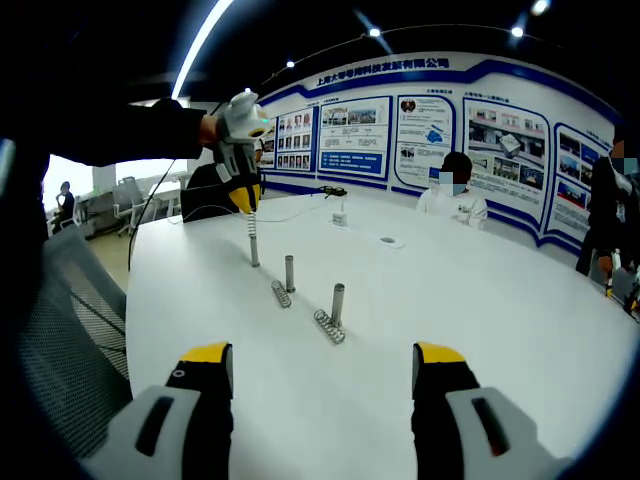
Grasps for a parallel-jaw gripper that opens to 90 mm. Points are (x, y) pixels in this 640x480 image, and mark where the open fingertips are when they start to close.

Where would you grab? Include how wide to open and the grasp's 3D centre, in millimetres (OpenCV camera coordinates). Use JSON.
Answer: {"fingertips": [[274, 307], [297, 302]], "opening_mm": 32, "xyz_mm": [-52, 79, 279]}

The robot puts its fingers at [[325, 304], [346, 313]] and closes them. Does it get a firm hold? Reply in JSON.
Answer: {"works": true}

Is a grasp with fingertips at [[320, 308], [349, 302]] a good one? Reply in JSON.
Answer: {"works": true}

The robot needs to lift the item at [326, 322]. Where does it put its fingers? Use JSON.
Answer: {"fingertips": [[315, 302], [355, 319]]}

